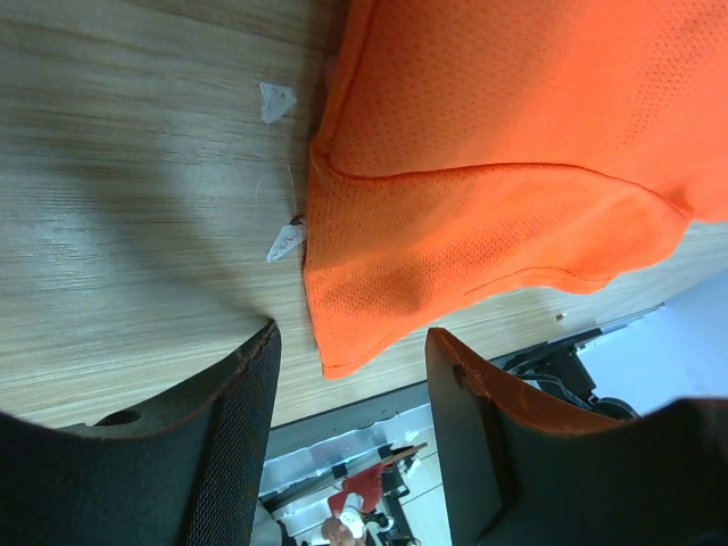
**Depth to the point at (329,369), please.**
176 millimetres, roughly.

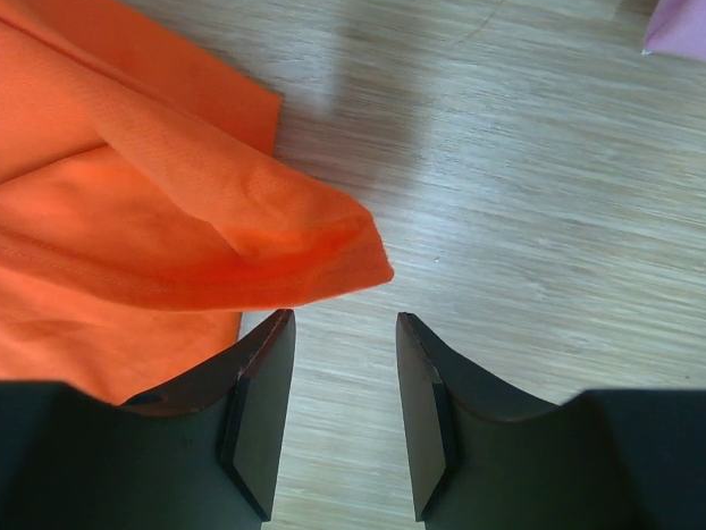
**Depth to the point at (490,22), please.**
162 millimetres, roughly.

